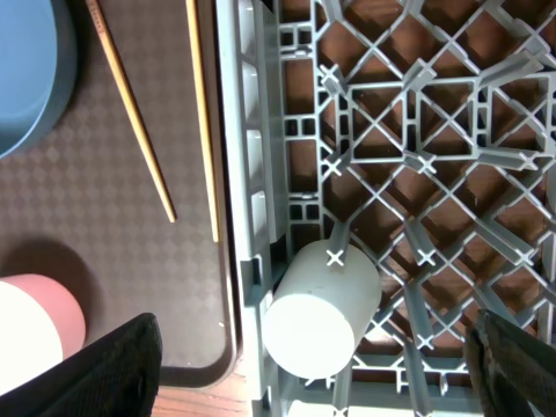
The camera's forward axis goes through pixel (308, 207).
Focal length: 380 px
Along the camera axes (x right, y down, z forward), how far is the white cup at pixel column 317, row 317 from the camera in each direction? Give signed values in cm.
(0.6, 6.7, 22.8)
